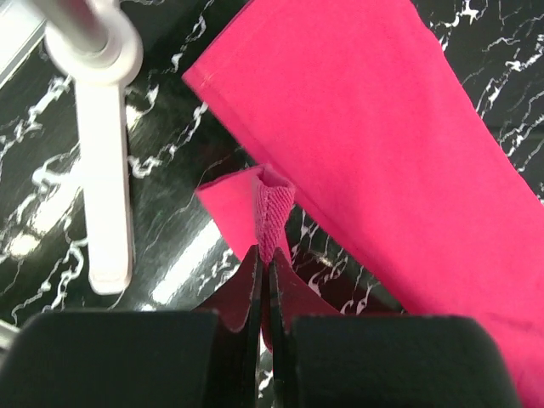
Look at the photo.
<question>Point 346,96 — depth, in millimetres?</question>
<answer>Roughly 304 millimetres.</answer>
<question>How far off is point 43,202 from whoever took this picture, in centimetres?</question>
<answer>Roughly 26.0 centimetres.</answer>
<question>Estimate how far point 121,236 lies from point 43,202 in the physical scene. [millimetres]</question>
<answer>Around 68 millimetres, point to point.</answer>
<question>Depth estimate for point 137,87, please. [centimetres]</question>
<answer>It's 25.9 centimetres away.</answer>
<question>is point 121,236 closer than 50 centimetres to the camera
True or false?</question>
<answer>true</answer>
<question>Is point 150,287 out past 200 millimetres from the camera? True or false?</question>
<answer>true</answer>
